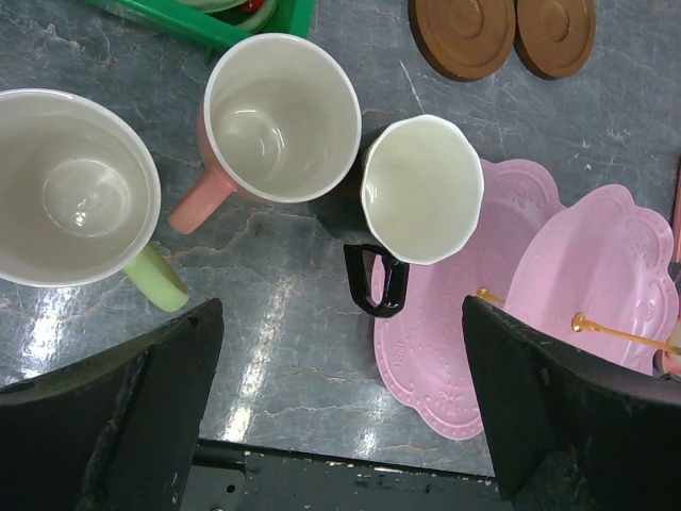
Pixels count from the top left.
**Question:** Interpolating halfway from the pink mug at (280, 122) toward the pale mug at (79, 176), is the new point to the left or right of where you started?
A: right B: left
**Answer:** B: left

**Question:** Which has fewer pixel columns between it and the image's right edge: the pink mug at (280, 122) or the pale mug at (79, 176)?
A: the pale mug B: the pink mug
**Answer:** B: the pink mug

